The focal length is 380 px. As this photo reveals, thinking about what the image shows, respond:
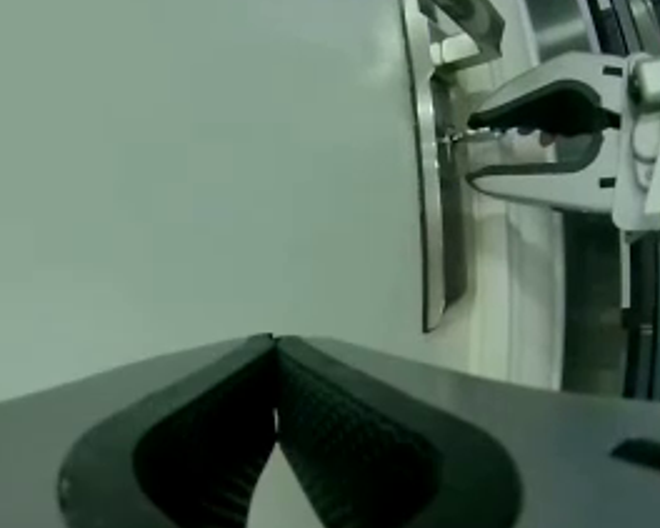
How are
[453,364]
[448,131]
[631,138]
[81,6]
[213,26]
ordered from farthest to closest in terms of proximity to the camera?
[453,364], [448,131], [631,138], [213,26], [81,6]

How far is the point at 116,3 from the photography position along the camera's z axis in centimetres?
10.2

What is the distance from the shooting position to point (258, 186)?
6.30 inches

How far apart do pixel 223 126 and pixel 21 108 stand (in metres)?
0.078

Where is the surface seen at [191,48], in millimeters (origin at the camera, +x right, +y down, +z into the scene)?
(-56, -85, 127)

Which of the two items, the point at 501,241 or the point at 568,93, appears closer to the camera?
the point at 568,93

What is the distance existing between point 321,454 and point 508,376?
29.8cm

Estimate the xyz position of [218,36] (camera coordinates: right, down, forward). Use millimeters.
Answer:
(-47, -96, 136)

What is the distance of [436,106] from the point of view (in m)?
0.259

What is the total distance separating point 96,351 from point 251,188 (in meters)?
0.087

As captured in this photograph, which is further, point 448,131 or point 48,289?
point 448,131

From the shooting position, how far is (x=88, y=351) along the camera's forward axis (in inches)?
4.49

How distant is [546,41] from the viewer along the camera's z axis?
0.511 metres

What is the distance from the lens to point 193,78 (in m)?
0.130

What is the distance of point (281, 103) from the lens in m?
0.166

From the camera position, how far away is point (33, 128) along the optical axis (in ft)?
0.299

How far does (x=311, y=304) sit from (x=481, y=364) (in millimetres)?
220

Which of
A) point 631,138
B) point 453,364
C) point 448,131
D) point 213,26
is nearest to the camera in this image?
point 213,26

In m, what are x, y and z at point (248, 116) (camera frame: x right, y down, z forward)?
(-0.035, -0.063, 0.153)

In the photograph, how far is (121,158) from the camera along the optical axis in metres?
0.114

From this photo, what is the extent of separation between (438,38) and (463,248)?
167 millimetres

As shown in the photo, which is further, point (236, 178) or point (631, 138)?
point (631, 138)

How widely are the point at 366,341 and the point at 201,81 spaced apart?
165 mm
